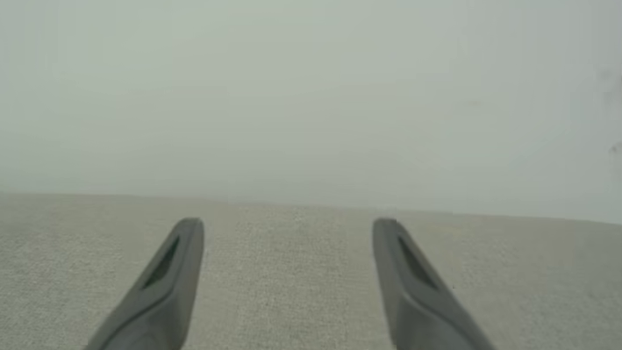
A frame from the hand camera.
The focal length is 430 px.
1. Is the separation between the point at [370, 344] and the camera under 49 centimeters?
Yes.
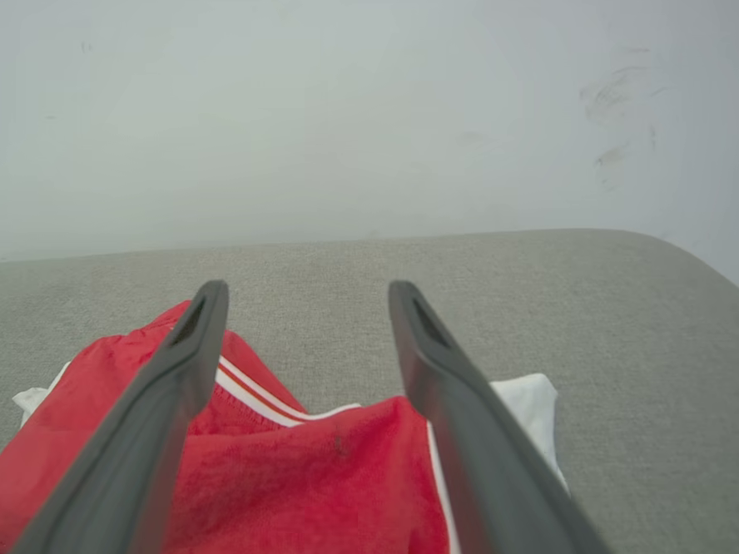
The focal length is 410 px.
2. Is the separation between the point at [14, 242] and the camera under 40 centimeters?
No.
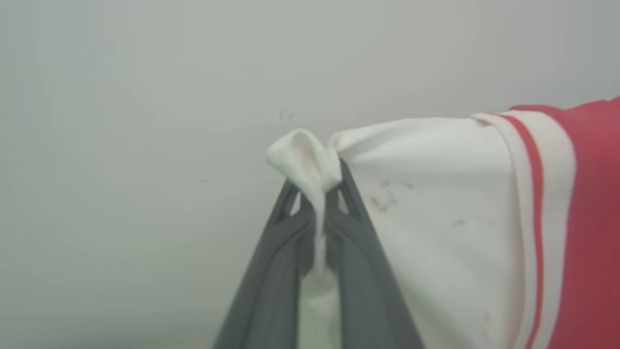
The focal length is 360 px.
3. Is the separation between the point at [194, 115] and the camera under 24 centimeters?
No.
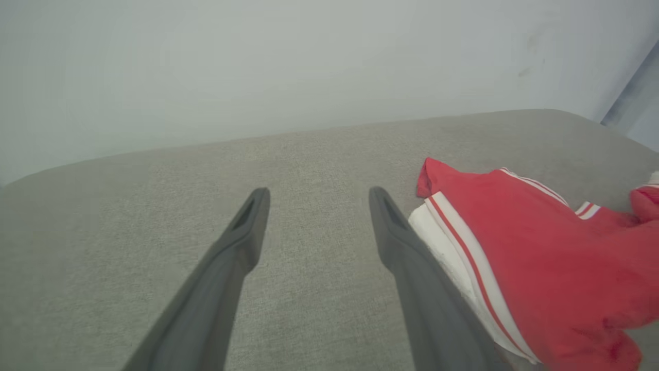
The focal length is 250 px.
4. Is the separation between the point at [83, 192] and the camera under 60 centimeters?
Yes.
